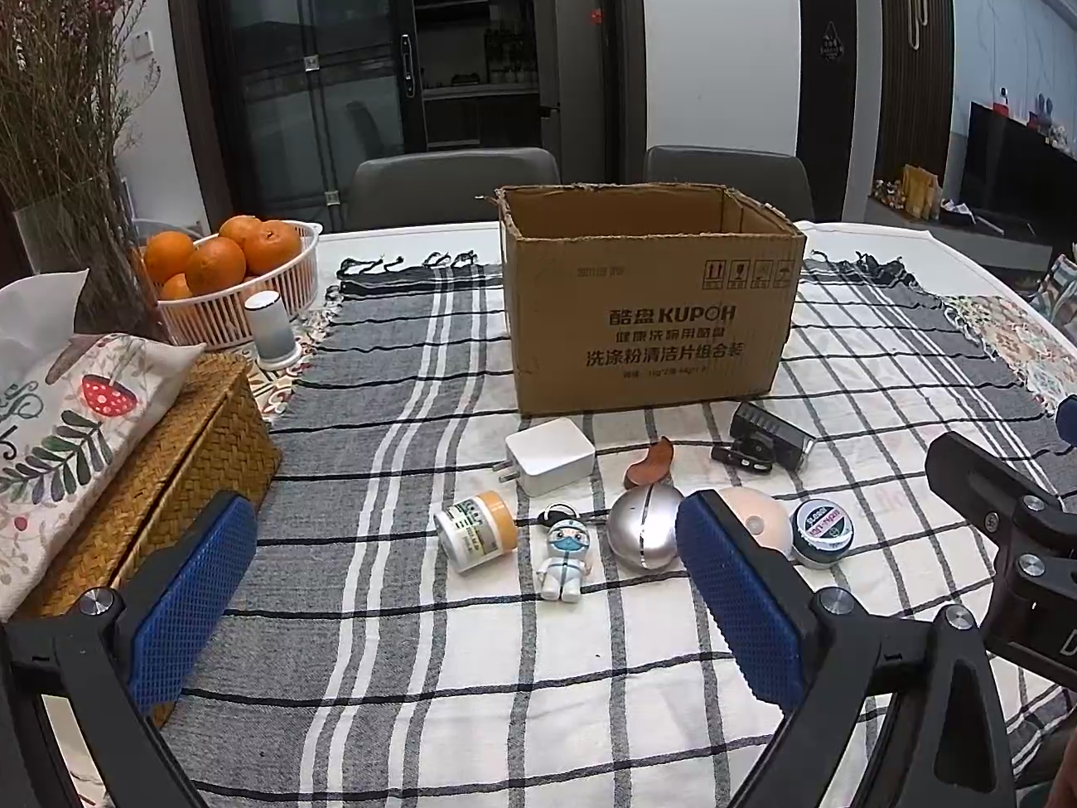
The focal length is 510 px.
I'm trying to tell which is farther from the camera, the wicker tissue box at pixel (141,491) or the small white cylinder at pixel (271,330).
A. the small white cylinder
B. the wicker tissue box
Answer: A
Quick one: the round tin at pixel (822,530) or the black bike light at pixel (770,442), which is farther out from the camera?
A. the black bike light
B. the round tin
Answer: A
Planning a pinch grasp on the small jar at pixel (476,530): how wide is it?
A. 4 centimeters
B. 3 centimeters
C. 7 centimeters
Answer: A
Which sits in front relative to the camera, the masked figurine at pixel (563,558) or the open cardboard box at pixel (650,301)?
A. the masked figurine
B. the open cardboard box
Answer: A
